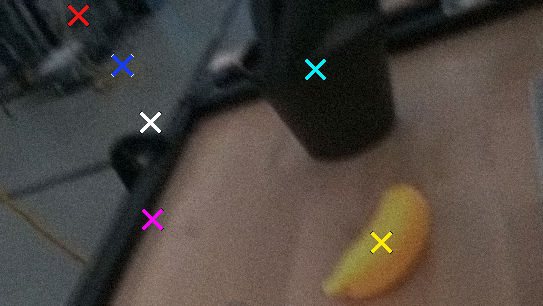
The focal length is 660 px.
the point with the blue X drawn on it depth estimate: 4.20 m
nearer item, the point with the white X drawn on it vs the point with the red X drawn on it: The point with the white X drawn on it
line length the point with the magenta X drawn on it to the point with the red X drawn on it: 4.09 m
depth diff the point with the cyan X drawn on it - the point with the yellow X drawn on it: 0.09 m
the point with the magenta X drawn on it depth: 0.60 m
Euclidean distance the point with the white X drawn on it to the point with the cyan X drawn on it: 2.79 m
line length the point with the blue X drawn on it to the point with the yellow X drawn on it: 3.98 m
